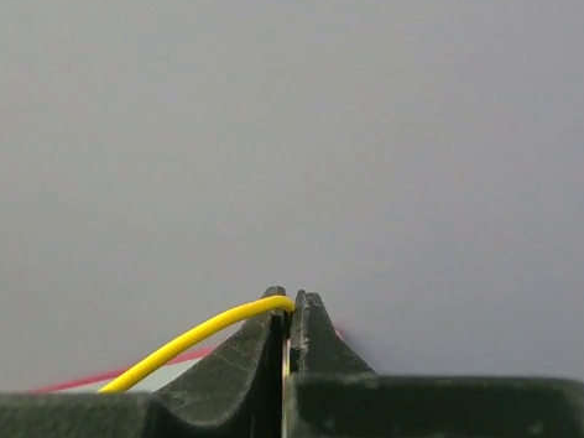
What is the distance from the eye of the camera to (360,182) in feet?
1.653

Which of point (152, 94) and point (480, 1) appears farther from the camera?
point (152, 94)

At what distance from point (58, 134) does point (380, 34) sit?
0.297 metres

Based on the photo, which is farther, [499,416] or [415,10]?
[415,10]

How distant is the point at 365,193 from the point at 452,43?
5.94 inches

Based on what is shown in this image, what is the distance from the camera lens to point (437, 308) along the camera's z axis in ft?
1.838

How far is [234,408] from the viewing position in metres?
0.068

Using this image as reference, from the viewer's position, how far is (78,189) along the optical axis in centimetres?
51.6

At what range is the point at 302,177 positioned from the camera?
50.5 cm

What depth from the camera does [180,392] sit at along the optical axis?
0.256 feet

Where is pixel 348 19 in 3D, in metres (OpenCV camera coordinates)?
(0.047, -0.164, 0.446)

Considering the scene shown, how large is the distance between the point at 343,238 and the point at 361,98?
0.137m

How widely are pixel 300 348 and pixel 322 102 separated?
0.398 m

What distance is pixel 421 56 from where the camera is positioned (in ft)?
1.495

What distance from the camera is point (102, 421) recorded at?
32 mm

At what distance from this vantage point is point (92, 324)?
579mm

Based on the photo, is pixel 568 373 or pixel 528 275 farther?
pixel 568 373

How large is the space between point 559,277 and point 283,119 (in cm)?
32.4

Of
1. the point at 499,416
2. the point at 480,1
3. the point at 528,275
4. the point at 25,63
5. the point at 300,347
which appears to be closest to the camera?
the point at 499,416

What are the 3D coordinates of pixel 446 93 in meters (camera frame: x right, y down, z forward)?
(0.135, -0.110, 0.467)

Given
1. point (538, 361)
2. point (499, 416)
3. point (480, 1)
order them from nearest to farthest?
point (499, 416) → point (480, 1) → point (538, 361)

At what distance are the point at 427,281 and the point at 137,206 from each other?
0.978ft

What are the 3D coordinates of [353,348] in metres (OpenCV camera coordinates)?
(0.068, 0.143, 0.586)
